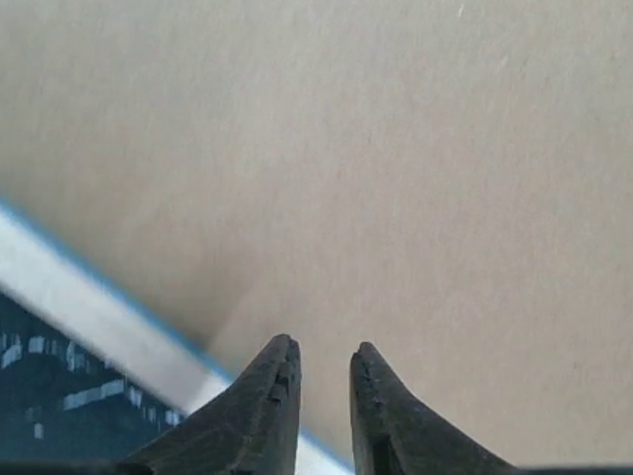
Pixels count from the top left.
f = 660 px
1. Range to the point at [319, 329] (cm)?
about 20cm
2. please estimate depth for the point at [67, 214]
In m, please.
about 0.17m
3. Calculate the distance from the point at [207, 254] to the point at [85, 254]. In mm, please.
about 32mm
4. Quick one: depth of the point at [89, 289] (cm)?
about 16cm
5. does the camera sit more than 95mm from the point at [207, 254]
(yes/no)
yes
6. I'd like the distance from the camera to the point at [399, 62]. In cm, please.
about 19cm
